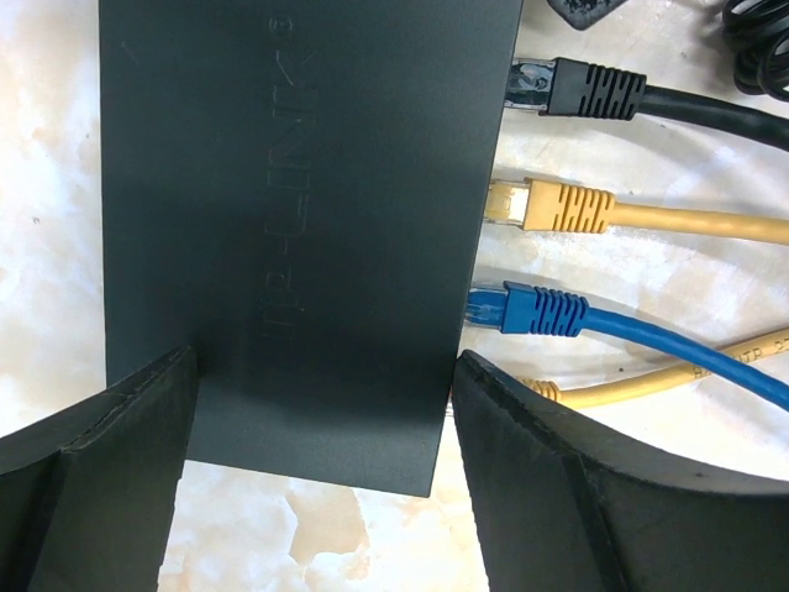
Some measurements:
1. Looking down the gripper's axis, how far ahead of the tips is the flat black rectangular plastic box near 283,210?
2.3 centimetres forward.
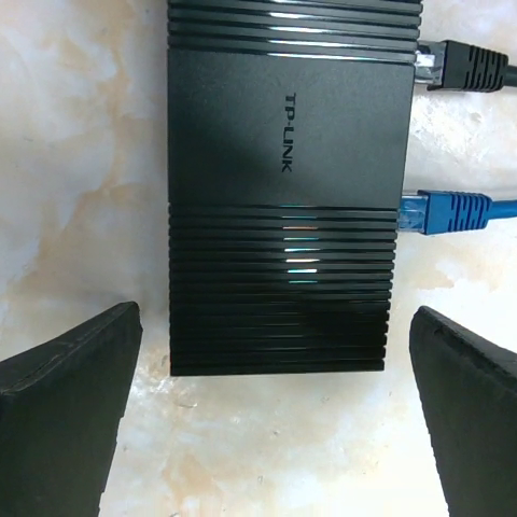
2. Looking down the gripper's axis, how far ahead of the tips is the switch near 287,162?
1.8 centimetres forward.
